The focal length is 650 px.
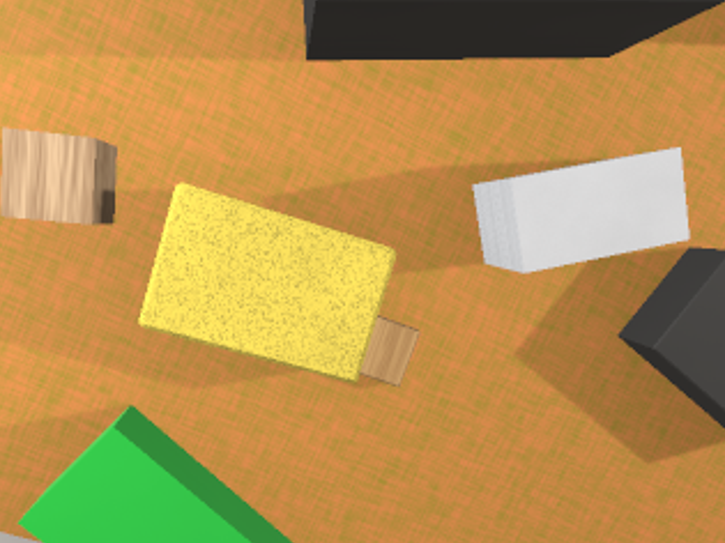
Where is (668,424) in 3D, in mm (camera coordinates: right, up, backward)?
(161, -80, -332)

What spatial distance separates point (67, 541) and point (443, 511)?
173 mm

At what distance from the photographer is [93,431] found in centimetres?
29.7

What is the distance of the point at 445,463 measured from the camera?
319 mm

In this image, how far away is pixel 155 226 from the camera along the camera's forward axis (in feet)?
0.961

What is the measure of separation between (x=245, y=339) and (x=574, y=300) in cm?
16.3

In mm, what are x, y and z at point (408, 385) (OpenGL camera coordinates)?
(23, -56, -313)

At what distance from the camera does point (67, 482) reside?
0.266 m

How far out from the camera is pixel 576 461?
328mm

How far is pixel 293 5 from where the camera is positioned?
0.292 meters

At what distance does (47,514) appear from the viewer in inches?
10.47

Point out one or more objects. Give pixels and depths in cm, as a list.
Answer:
- cube (58, 178): 25.5 cm
- block (164, 537): 27.3 cm
- sponge (265, 284): 26.3 cm

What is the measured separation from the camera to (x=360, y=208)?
0.303 meters

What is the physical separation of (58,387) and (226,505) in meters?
0.092
